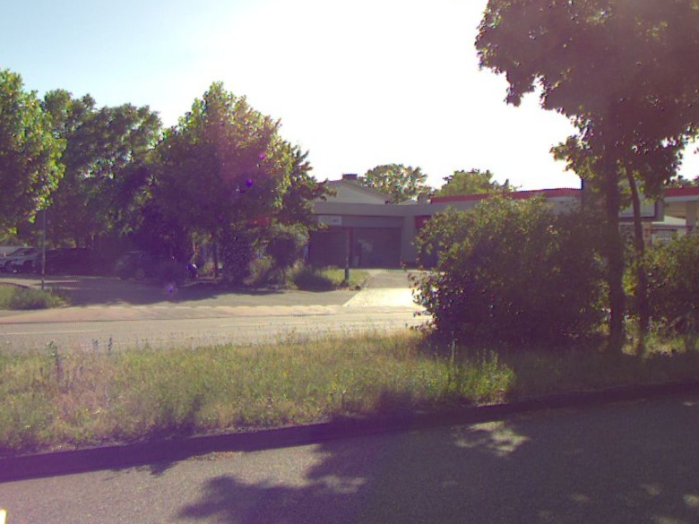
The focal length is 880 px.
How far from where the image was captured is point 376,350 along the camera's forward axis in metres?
10.4

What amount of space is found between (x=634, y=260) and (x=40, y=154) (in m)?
24.0

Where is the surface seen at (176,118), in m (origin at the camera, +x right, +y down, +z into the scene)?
(-7.67, -6.11, 38.19)

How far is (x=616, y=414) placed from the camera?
845cm

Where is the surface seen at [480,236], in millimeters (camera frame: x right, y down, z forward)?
(1673, -329, 12083)

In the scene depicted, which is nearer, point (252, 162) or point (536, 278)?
point (536, 278)

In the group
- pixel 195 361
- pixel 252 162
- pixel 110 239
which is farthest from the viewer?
pixel 110 239

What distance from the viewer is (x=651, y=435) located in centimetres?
754

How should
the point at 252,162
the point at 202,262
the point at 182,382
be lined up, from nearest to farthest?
the point at 182,382, the point at 252,162, the point at 202,262

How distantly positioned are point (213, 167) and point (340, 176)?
42.2m

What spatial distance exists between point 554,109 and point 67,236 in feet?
186

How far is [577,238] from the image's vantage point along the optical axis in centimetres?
1124

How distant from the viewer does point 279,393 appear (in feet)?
23.4

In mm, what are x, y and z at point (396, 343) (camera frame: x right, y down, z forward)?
(530, 954, 11071)

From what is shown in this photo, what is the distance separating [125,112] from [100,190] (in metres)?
4.89

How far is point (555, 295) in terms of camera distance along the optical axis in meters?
11.7

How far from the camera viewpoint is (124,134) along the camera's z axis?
5385cm

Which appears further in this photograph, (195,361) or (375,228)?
(375,228)

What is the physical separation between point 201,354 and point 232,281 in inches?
1051

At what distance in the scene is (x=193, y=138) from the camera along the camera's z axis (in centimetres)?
3685

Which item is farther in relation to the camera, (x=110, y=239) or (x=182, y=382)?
(x=110, y=239)

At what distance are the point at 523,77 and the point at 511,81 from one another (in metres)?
0.19

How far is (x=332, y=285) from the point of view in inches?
1515
